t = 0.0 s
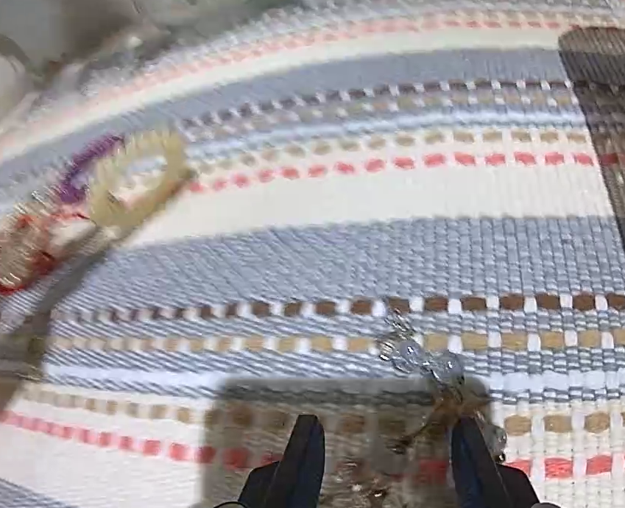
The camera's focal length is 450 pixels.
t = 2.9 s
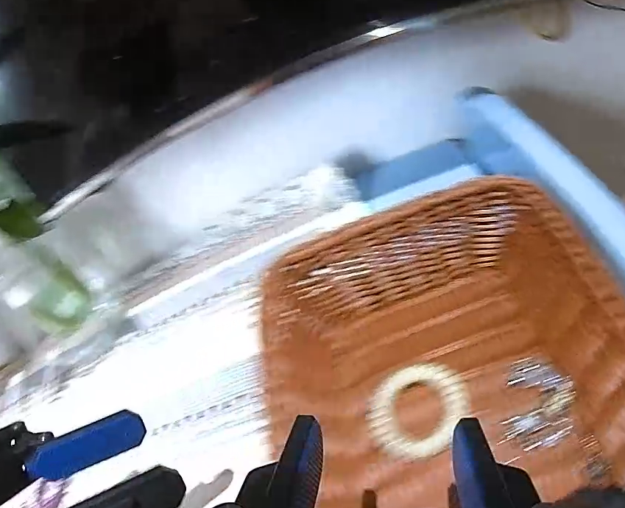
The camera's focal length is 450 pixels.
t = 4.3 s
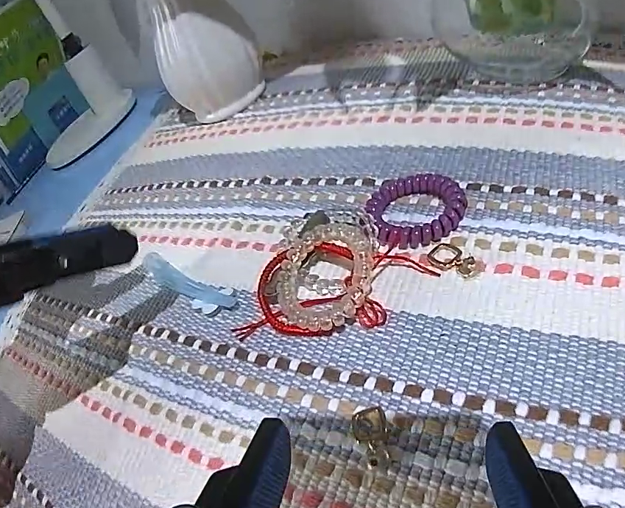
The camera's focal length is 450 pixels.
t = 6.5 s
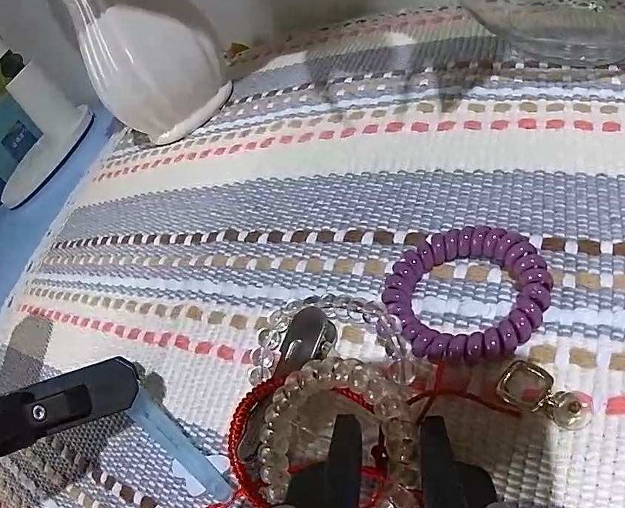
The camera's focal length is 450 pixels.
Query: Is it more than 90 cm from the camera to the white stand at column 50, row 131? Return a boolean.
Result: False
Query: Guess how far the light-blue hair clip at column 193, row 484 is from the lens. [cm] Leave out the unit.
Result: 14.6
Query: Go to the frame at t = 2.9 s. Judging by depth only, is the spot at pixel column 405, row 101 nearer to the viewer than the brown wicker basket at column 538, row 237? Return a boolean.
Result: False
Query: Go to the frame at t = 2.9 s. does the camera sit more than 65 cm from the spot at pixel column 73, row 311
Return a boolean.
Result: False
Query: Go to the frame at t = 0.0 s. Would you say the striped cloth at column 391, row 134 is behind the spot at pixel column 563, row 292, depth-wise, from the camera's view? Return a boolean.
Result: True
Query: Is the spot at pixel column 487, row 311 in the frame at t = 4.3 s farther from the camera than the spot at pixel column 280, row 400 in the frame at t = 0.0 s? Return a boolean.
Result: True
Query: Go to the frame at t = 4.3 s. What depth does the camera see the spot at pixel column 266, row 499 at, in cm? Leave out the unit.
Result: 8.6
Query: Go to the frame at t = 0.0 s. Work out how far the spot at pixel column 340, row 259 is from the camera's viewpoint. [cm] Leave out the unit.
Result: 17.2
